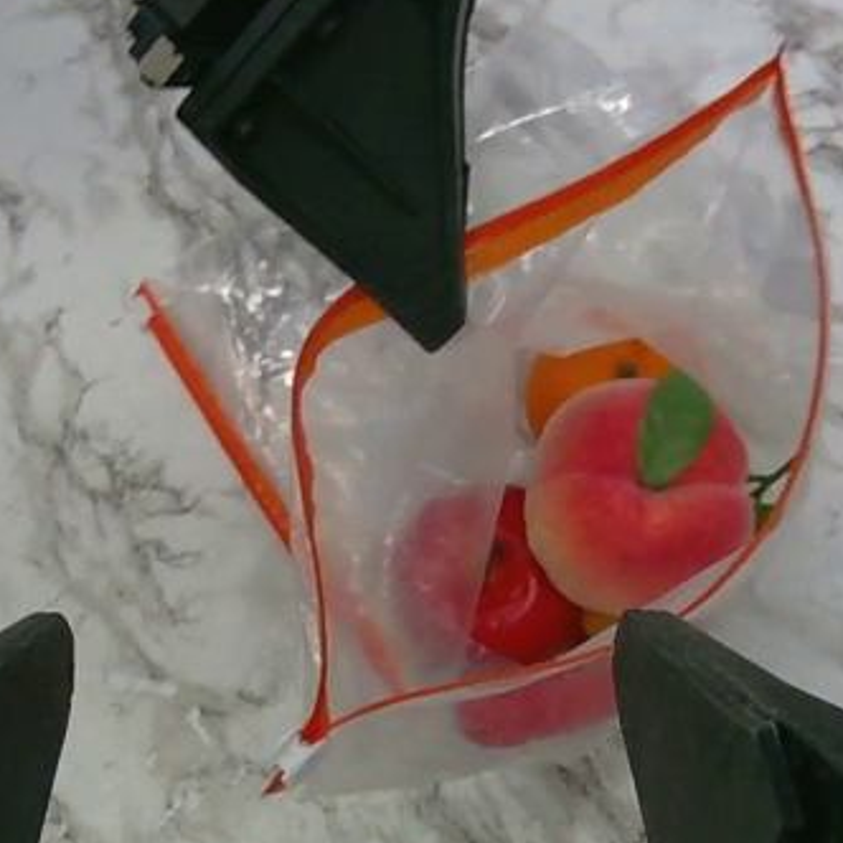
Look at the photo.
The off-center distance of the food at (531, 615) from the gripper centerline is 5.7 centimetres to the right.
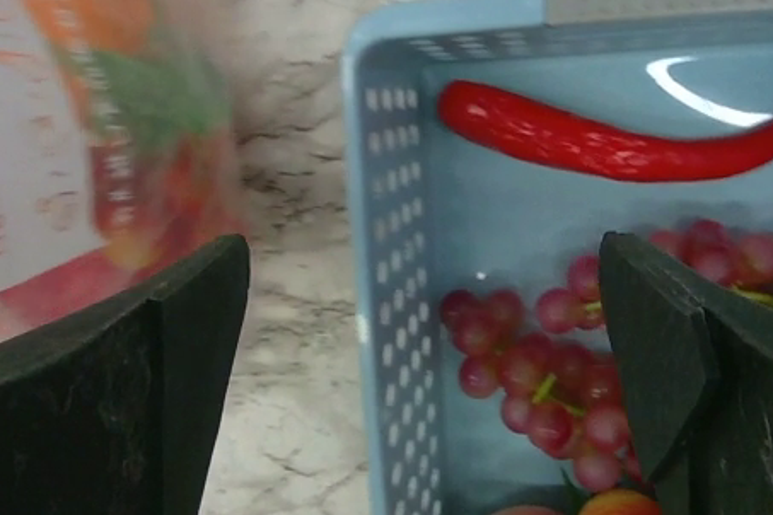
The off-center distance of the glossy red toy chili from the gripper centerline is 2.9 centimetres to the right.
